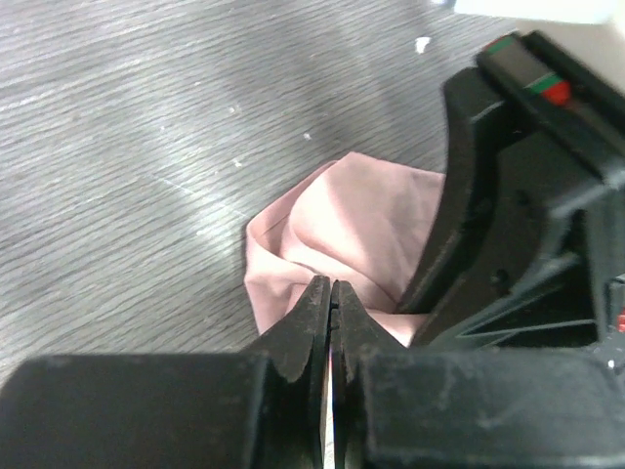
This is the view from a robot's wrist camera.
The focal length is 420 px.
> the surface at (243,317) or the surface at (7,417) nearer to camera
The surface at (7,417).
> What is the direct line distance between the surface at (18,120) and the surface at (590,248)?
7.2 inches.
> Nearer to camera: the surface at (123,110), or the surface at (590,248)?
The surface at (590,248).
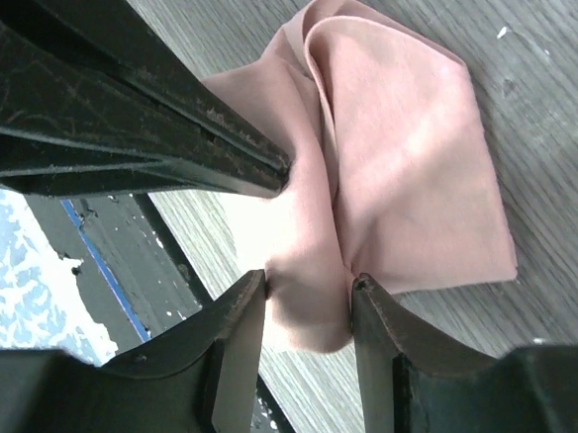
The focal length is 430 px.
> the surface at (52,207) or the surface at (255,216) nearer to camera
The surface at (255,216).
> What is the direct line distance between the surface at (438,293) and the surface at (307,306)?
1.9 inches.
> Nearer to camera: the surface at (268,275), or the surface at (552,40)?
The surface at (552,40).
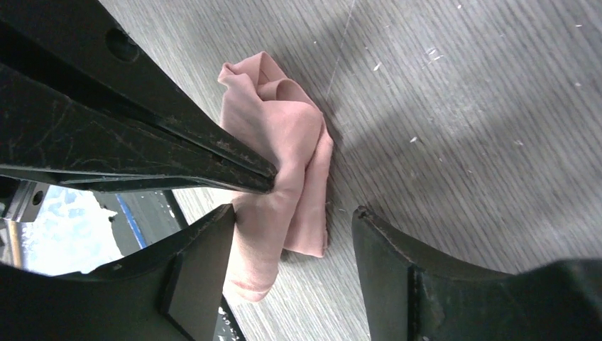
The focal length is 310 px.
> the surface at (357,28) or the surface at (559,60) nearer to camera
The surface at (559,60).
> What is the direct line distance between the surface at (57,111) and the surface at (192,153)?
1.6 inches.
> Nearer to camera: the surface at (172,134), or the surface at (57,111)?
The surface at (57,111).
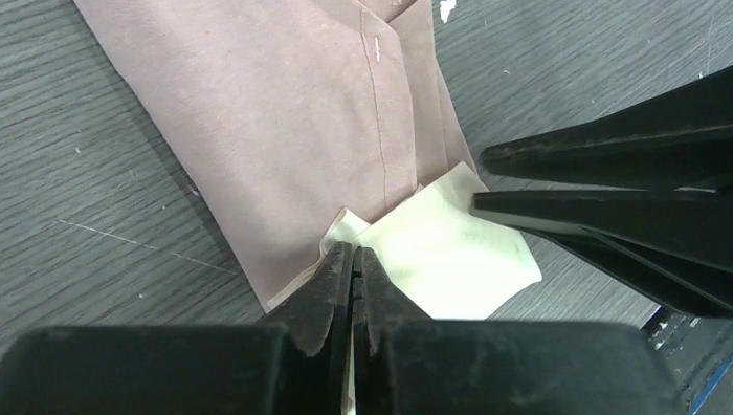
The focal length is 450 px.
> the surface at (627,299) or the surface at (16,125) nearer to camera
The surface at (16,125).
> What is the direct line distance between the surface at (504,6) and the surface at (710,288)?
5.0 inches.
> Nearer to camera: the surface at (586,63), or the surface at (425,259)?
The surface at (425,259).
